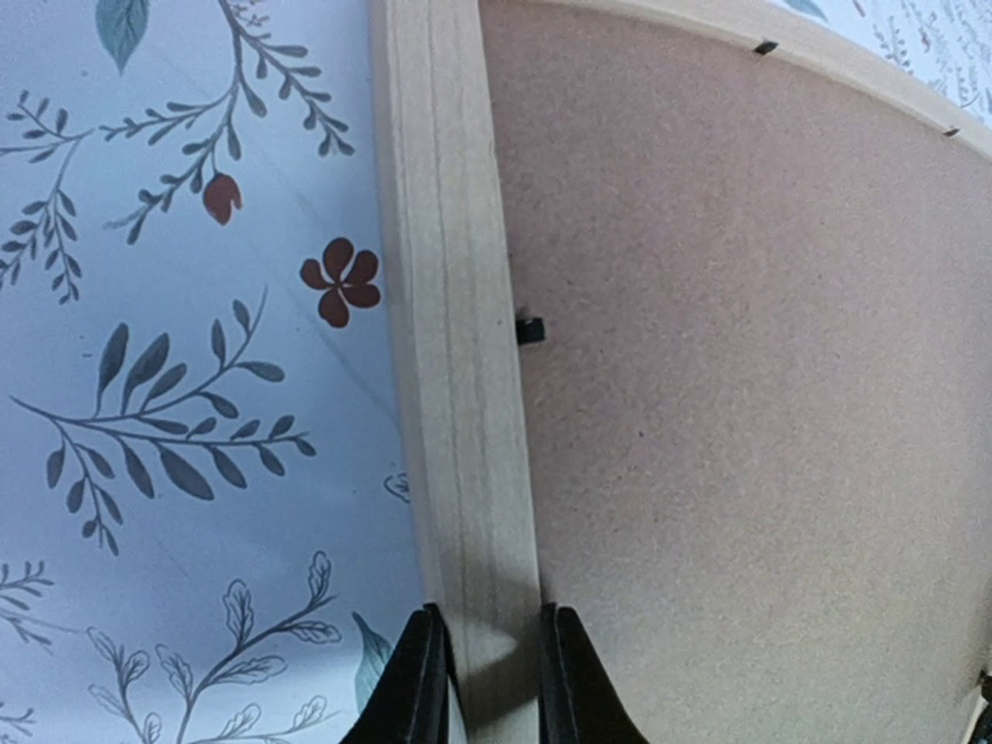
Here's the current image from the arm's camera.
Question: How far does the small black clip @ (529, 326) lie from the point of view of this shot?
Answer: 107 millimetres.

Question: The small black clip @ (529, 326): lateral and vertical shift needed to align the TCP?
Answer: Right 7 millimetres, up 48 millimetres.

